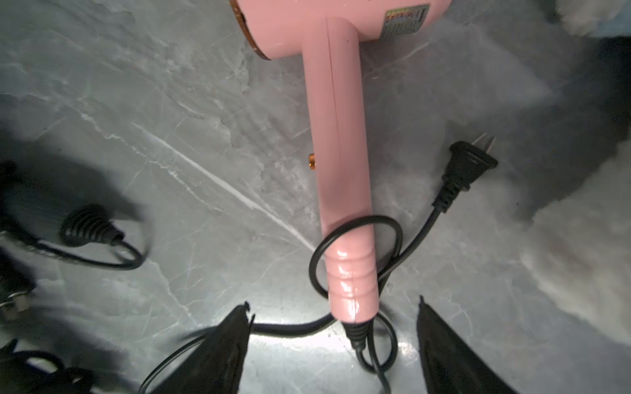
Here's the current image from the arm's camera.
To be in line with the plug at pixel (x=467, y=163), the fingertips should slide 91 mm to the right.
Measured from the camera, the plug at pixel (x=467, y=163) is 144 mm away.
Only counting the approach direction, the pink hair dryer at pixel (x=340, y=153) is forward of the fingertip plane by 58 mm.
